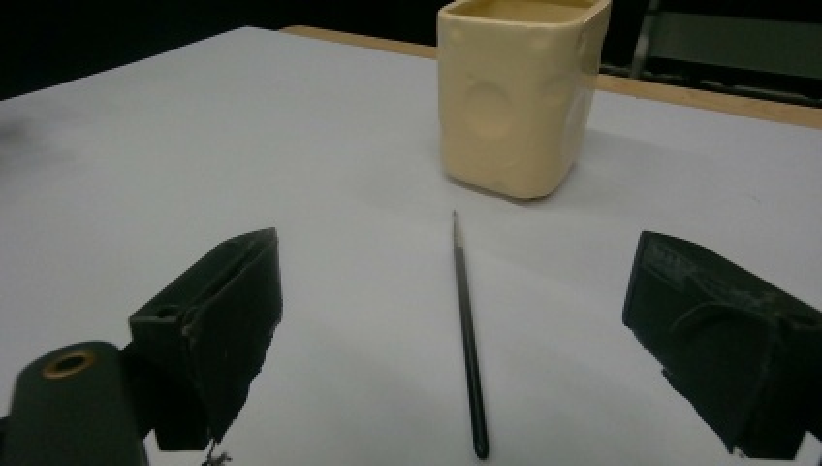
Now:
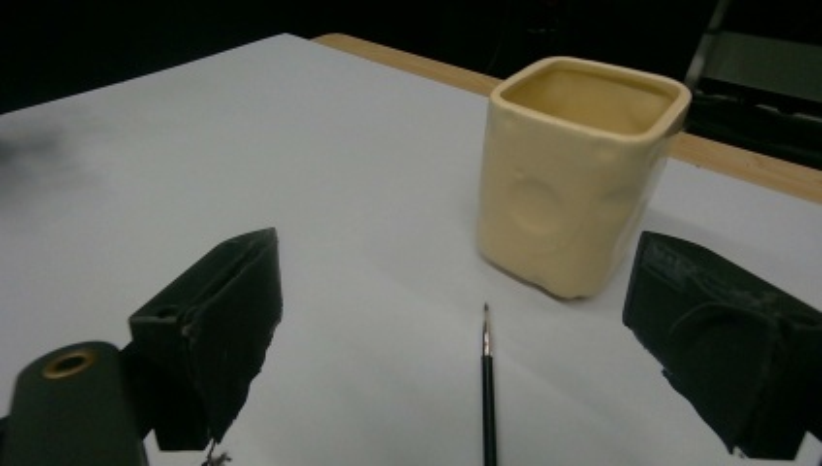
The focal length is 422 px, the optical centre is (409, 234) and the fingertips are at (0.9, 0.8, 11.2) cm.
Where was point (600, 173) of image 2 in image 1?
[537, 62]
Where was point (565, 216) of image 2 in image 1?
[513, 113]
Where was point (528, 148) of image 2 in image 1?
[475, 52]
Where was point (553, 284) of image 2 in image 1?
[512, 187]
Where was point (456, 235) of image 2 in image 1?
[423, 165]
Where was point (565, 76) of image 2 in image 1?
[505, 4]
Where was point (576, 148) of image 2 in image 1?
[514, 42]
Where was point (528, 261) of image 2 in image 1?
[487, 167]
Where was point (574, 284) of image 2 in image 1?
[530, 183]
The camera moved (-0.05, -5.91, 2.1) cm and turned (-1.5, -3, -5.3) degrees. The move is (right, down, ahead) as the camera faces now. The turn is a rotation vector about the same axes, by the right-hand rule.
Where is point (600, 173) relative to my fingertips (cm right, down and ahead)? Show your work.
Match in image 1: (537, 62)
Lens distortion: small
With the camera's turn undone = (537, 62) rotated by (1.5, 3, 5.3) degrees = (580, 60)
Disparity in y = 60 - 173 = -113 px
Pixels from centre = 60 - 234 = -174 px
Depth = (focal length * move down - pixels from centre * move ahead) / disparity = (422 * (-5.91) - (-174) * 2.1) / (-113) = (-2494.02 - (-365.4)) / (-113) = -2128.62 / (-113) = 18.8 cm
Right of the camera = (x - centre x) * depth / focal length = (600 - 409) * 18.8 / 422 = 8.5 cm
Down from the camera = (y - centre y) * depth / focal length = (173 - 234) * 18.8 / 422 = -2.7 cm
Offset = (right, down, depth) - fingertips = (8.5, -2.7, 18.8) - (0.9, 0.8, 11.2) = (7.6, -3.5, 7.6) cm
Would the fingertips close on that exact spot? no
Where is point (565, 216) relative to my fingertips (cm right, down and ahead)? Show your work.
Match in image 1: (513, 113)
Lens distortion: small
With the camera's turn undone = (513, 113) rotated by (1.5, 3, 5.3) degrees = (549, 110)
Disparity in y = 110 - 216 = -106 px
Pixels from centre = 110 - 234 = -124 px
Depth = (focal length * move down - pixels from centre * move ahead) / disparity = (422 * (-5.91) - (-124) * 2.1) / (-106) = (-2494.02 - (-260.4)) / (-106) = -2233.62 / (-106) = 21.1 cm
Right of the camera = (x - centre x) * depth / focal length = (565 - 409) * 21.1 / 422 = 7.8 cm
Down from the camera = (y - centre y) * depth / focal length = (216 - 234) * 21.1 / 422 = -0.9 cm
Offset = (right, down, depth) - fingertips = (7.8, -0.9, 21.1) - (0.9, 0.8, 11.2) = (6.9, -1.7, 9.9) cm
Would the fingertips close on that exact spot? no
